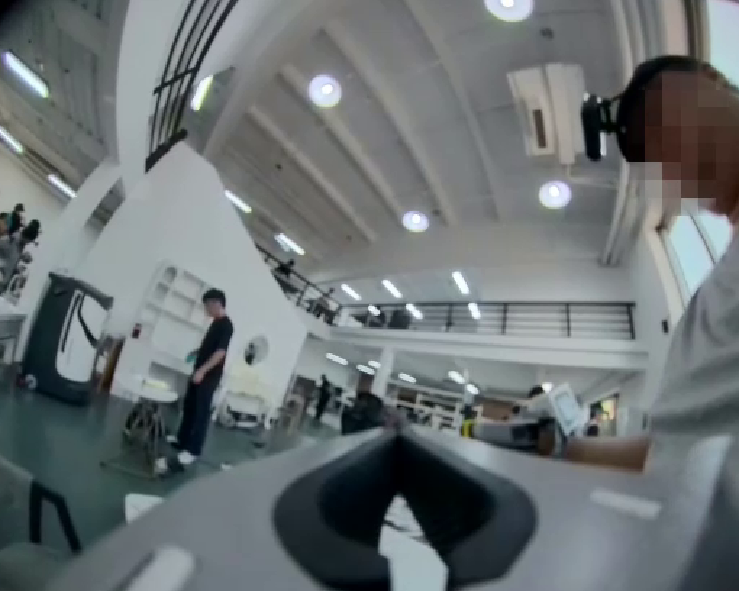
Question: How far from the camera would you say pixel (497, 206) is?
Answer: 4.72 metres

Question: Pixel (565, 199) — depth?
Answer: 2.74 metres

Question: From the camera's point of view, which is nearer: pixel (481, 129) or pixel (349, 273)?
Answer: pixel (481, 129)

